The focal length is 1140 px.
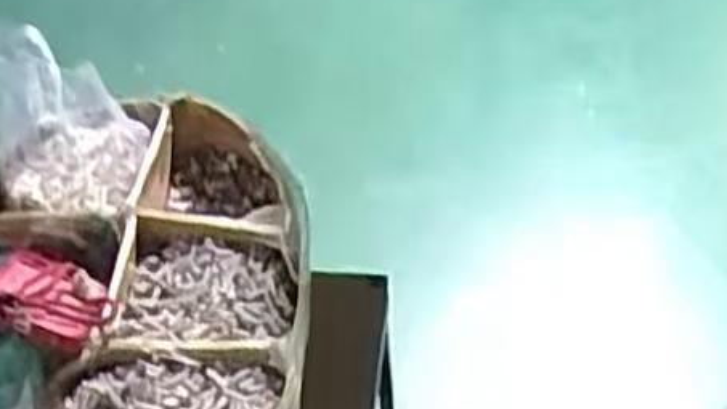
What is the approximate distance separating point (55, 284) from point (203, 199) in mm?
200

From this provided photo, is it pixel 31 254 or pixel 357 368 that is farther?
pixel 357 368

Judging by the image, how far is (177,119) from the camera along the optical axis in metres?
1.025

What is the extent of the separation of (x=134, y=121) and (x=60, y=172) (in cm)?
7.6

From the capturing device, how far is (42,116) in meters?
0.934

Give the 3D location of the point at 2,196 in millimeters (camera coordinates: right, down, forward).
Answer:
(-291, -7, 905)

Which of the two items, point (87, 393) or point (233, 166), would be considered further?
point (233, 166)

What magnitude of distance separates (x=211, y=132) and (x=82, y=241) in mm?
179

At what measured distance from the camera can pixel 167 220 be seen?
34.80 inches

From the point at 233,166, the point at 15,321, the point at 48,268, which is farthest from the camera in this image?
the point at 233,166

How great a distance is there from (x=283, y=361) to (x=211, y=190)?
0.849ft

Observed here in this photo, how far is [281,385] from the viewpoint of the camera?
77.8 cm

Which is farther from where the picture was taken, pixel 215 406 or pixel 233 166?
pixel 233 166

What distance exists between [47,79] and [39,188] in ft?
0.300

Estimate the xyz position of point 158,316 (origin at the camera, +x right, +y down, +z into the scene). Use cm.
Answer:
(-15.0, 8.2, 82.7)

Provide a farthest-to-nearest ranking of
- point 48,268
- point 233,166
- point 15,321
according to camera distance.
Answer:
point 233,166 > point 48,268 > point 15,321

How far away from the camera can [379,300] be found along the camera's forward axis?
99.9 centimetres

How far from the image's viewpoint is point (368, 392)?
3.596 feet

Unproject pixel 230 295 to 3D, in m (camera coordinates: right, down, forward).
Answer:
(-0.099, 0.068, 0.845)

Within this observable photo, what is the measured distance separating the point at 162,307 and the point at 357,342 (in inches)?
10.68

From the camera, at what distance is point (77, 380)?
0.782 metres

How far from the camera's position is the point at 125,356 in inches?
31.32

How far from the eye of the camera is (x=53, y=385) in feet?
2.574
